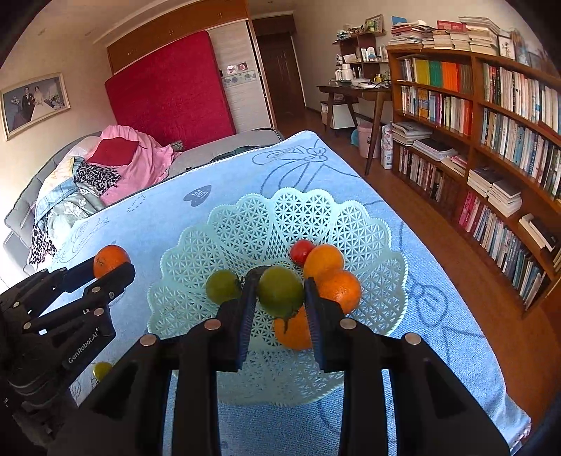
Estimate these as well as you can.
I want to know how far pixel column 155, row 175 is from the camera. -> Pixel column 155, row 175 sits about 156.3 centimetres away.
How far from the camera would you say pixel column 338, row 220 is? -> Pixel column 338, row 220 sits about 21.8 centimetres away.
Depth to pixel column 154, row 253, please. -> I'd say 29.9 centimetres.
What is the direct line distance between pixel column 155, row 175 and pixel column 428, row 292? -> Roughly 189.5 centimetres in a straight line.
